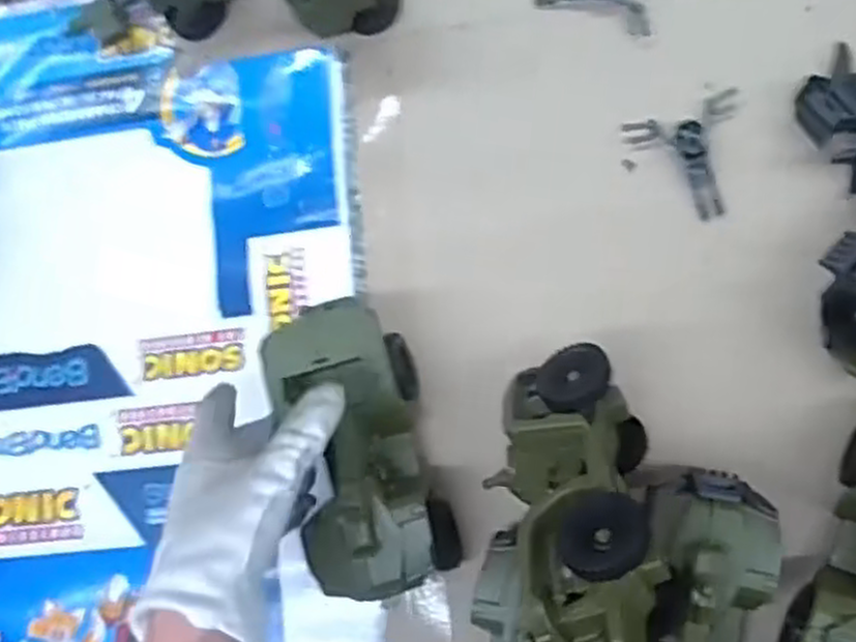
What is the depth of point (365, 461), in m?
0.473
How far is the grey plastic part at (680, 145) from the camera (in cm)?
52.7
